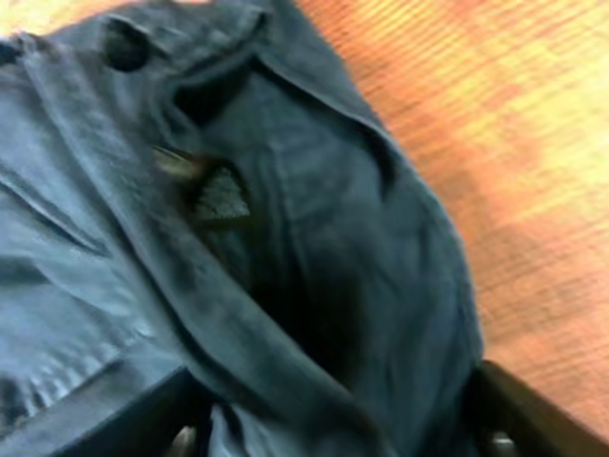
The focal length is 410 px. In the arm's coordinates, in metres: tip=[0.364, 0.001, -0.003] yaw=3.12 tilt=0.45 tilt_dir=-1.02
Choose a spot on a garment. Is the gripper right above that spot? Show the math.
Garment: pixel (305, 304)
Going straight down, the gripper lands at: (349, 378)
Offset right in the image ≈ -0.009 m
Offset up in the image ≈ 0.018 m
Image right, in the arm's axes = (cos(yaw), sin(yaw)) = (cos(3.12), sin(3.12)) = (-1.000, 0.022)
Image up, in the arm's axes = (-sin(yaw), cos(yaw)) = (-0.022, -1.000)
Move = offset right · image right + offset up · image up = -0.009 · (-1.000, 0.022) + 0.018 · (-0.022, -1.000) = (0.009, -0.018) m
Goal = tip + move = (0.364, 0.001) + (0.009, -0.018) = (0.373, -0.017) m
Length of the move = √(0.009² + (-0.018)²) = 0.02012 m
Lined up (within 0.02 m)? 0.02012 ≥ 0.02, so no
